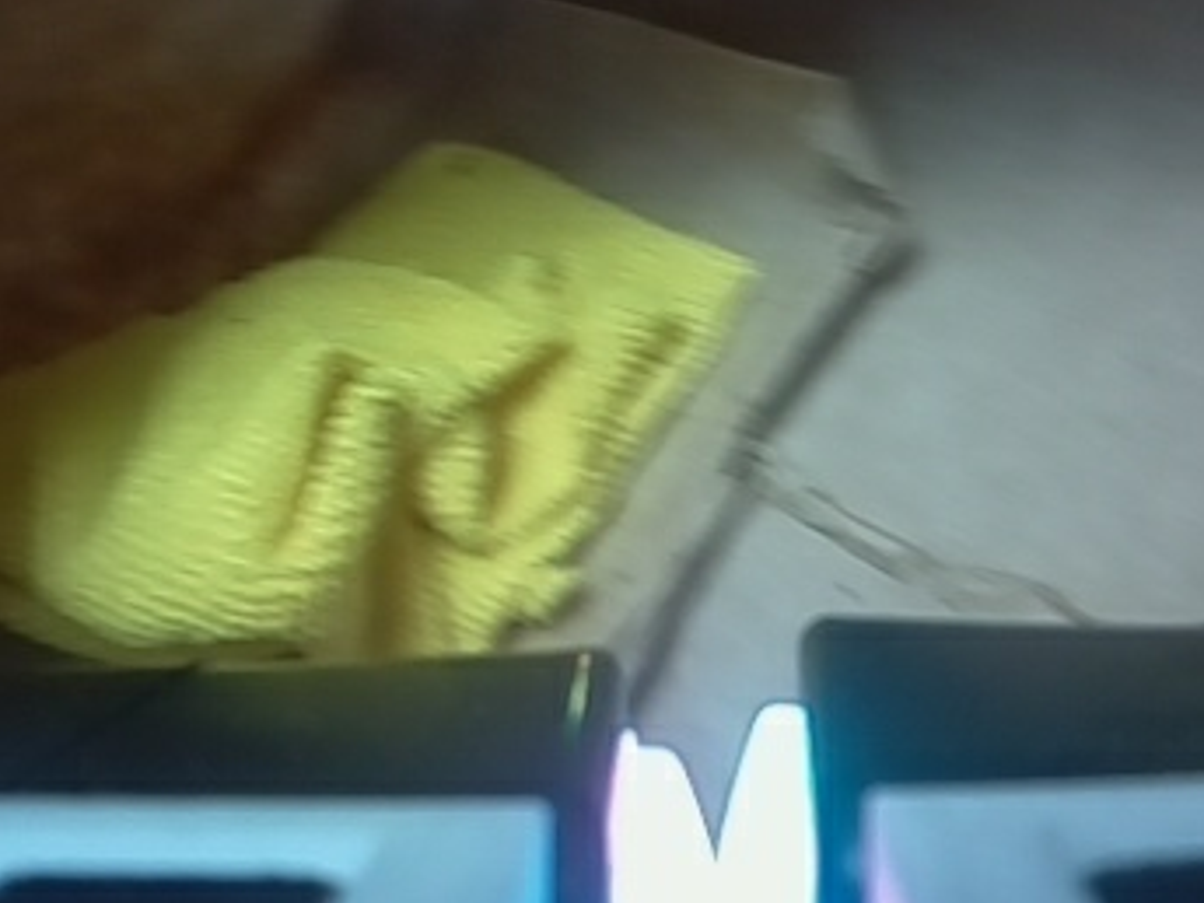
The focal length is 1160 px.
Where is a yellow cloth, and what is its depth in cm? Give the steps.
Position in the image: (365, 453)
Edge pixels: (11, 623), (733, 259)
Span in pixels = sqrt((733 - 11)**2 + (623 - 259)**2) = 809 px
Actual span ~ 11.0 cm
Distance = focal length * actual span / span in pixels = 1160 * 11.0 / 809 = 15.8 cm
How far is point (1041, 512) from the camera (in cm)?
15.0
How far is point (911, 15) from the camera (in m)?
0.171
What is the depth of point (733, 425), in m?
0.164
